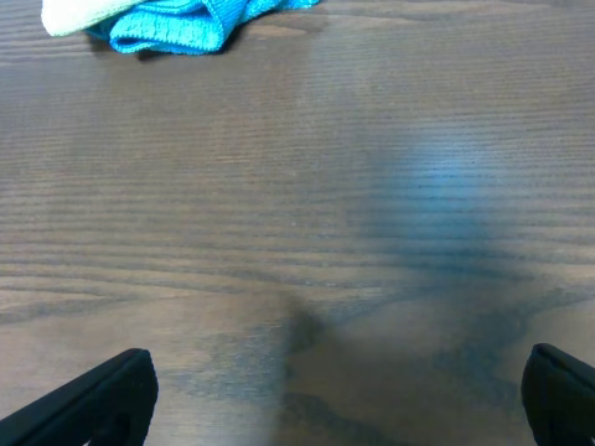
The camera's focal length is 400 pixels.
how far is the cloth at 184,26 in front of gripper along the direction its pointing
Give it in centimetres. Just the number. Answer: 21.4
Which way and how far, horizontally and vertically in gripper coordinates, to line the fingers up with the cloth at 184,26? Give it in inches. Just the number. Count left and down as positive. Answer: (3.7, -2.9)
